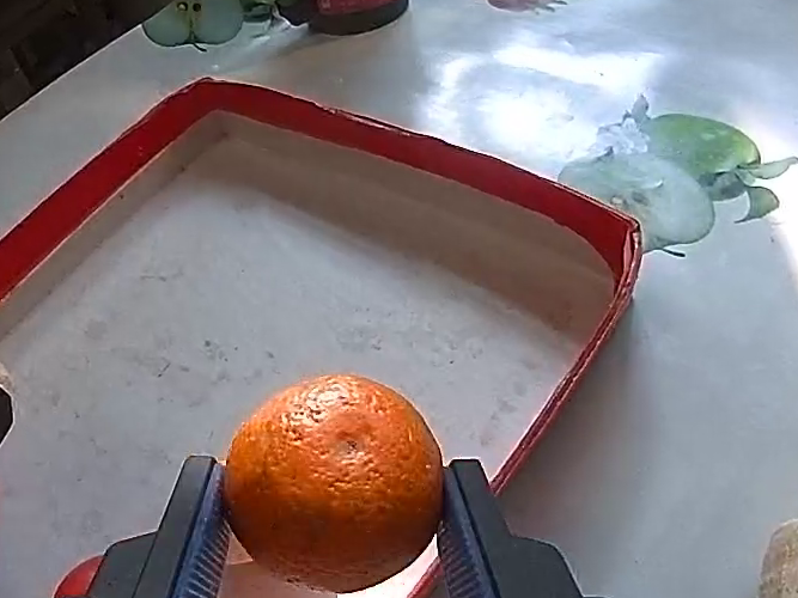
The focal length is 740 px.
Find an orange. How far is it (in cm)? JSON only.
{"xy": [332, 488], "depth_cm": 10.6}
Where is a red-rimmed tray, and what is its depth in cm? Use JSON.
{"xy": [251, 239], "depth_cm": 27.7}
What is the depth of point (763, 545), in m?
0.162
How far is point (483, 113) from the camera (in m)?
0.302
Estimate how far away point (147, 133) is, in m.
0.303
